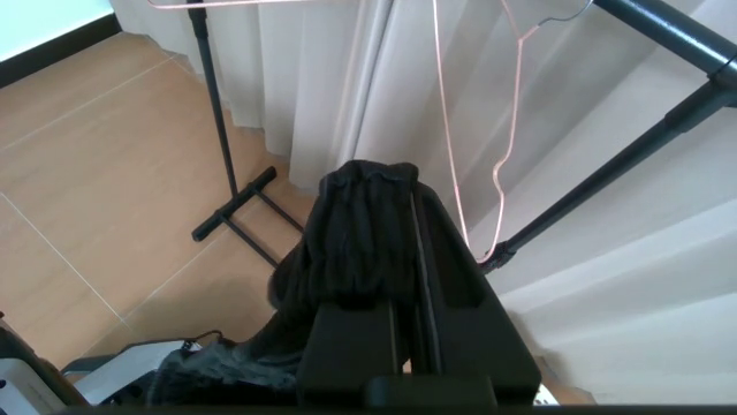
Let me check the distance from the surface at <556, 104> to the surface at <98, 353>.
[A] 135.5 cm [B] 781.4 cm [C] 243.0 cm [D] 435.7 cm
A

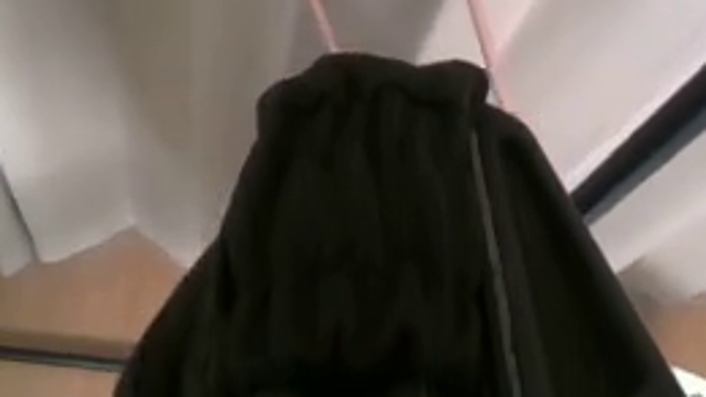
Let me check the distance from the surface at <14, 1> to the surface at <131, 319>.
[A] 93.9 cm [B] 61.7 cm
B

